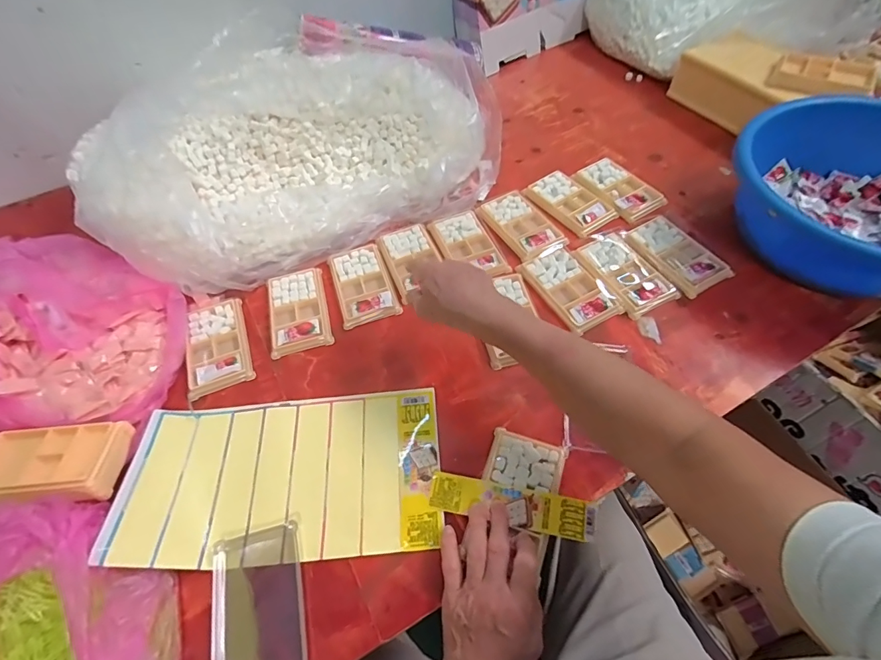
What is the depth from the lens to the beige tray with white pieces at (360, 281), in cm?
61.7
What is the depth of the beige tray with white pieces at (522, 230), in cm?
66.3
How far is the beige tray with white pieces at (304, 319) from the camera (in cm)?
60.3
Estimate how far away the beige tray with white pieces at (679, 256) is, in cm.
61.2
